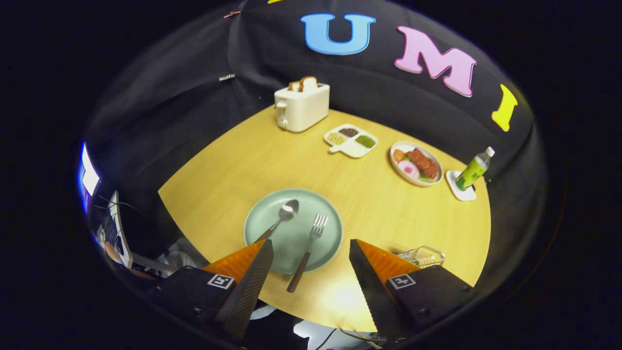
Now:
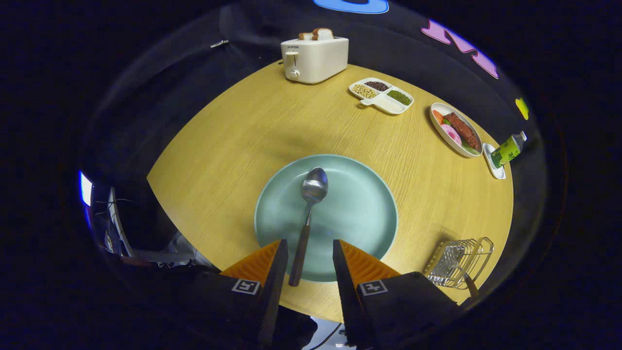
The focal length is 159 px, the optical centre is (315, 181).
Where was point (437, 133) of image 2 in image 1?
[393, 170]
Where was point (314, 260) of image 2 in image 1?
[282, 260]
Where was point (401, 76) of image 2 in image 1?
[374, 117]
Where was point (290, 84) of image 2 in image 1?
[280, 131]
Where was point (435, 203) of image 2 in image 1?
[383, 226]
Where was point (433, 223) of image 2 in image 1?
[382, 241]
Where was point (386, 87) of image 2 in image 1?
[355, 133]
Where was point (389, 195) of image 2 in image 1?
[339, 221]
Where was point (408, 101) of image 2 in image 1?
[372, 144]
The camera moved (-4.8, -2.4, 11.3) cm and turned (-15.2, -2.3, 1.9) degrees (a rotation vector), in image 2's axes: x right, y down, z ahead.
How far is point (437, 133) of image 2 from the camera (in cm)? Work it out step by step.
In image 1: (393, 170)
Lens distortion: too large to triangulate
Depth by eye ≈ 30.3 cm
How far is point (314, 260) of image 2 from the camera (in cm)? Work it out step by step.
In image 1: (282, 260)
Lens distortion: too large to triangulate
Depth by eye ≈ 19.6 cm
